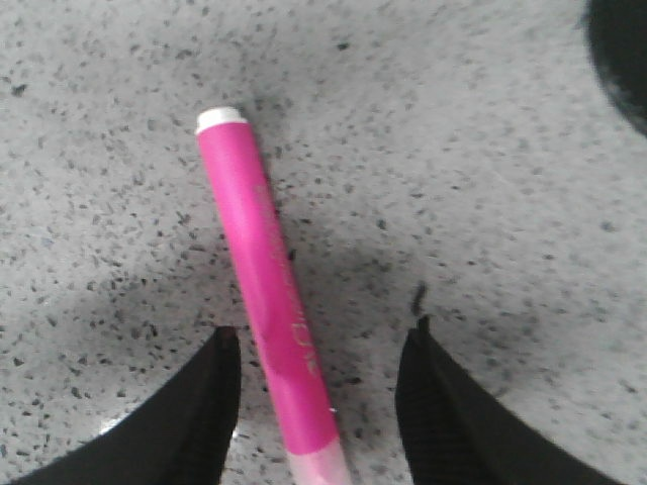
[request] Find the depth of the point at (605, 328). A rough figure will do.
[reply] Roughly 0.16 m
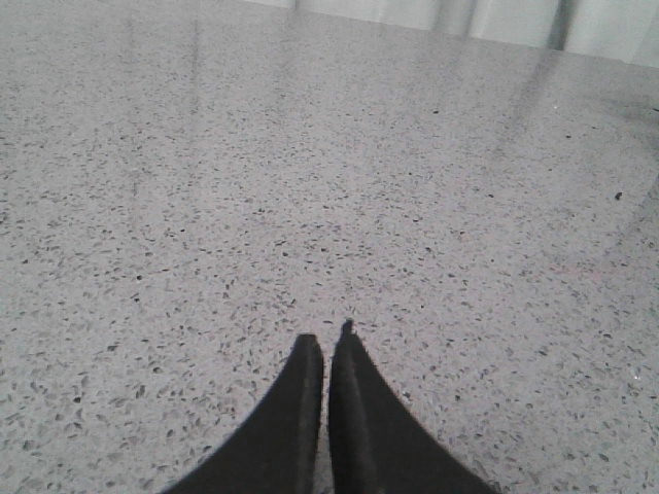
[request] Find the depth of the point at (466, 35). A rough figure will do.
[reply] Roughly 0.58 m
